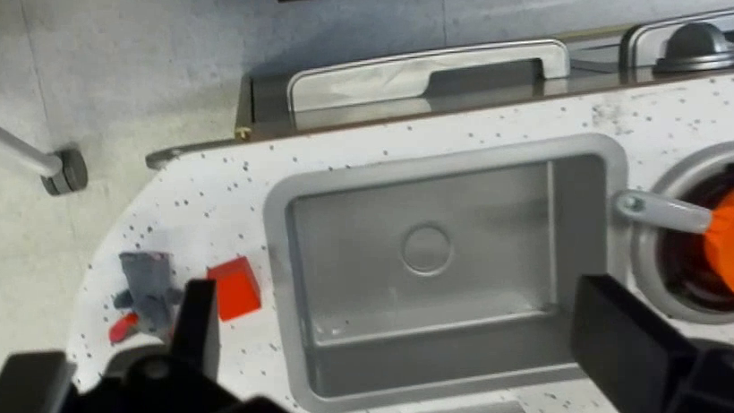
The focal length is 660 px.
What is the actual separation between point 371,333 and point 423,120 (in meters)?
0.202

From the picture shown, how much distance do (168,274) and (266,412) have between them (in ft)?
1.168

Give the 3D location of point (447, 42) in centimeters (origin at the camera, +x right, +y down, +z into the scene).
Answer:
(11.4, -23.8, 98.5)

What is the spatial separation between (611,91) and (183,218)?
0.300 meters

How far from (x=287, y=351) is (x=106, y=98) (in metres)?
0.615

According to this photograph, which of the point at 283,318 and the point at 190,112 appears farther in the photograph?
the point at 190,112

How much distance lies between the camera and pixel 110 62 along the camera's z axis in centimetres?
91.3

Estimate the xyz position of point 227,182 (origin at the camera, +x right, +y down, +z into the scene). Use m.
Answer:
(-0.094, -0.016, 0.433)

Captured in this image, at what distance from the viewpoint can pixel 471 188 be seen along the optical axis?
534 millimetres

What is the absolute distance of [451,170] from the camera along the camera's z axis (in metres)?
0.460

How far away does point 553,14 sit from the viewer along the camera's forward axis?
0.999 metres

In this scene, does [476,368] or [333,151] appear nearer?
[333,151]

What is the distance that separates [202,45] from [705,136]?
2.210ft

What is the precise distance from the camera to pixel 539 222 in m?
0.550

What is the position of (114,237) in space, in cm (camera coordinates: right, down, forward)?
(-17.2, 2.1, 42.9)

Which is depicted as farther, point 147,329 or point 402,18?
point 402,18

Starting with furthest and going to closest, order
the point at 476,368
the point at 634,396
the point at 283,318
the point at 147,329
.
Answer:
the point at 476,368 → the point at 283,318 → the point at 147,329 → the point at 634,396

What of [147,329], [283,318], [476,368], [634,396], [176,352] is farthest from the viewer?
[476,368]

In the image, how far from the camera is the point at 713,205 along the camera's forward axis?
1.544 feet

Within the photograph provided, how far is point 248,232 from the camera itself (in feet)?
1.457

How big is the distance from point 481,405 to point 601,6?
0.709 meters

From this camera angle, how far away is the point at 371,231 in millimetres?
532

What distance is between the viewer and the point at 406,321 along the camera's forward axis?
1.835 ft
